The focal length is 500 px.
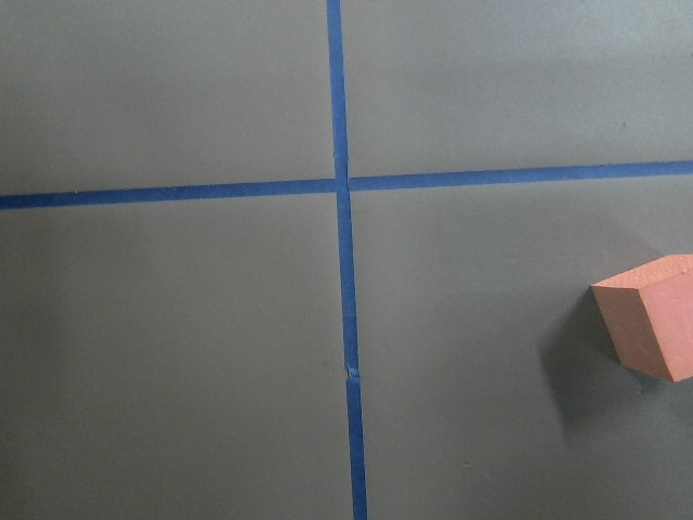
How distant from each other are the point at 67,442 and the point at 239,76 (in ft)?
0.956

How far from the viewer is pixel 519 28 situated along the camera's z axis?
0.363m

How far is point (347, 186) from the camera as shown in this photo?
363 millimetres

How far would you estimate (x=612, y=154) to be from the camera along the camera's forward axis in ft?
1.183

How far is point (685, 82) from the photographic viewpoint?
0.361 m

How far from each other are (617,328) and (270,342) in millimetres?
240

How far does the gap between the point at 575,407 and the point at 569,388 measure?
1.5 centimetres

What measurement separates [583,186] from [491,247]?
0.079m

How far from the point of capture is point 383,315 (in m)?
0.360

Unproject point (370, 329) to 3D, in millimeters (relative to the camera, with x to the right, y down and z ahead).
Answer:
(17, 48, 360)

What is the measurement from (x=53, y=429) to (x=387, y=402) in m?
0.241

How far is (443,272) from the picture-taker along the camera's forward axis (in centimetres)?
36.0

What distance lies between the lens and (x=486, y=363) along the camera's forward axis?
0.359m

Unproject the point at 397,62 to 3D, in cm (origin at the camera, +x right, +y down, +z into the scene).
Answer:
(3.7, -14.5, 36.3)

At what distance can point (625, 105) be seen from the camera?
1.184 feet

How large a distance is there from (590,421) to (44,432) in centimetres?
39.1

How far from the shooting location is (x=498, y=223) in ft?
1.183

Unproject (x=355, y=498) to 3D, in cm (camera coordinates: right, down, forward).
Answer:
(0.6, 16.8, 35.8)
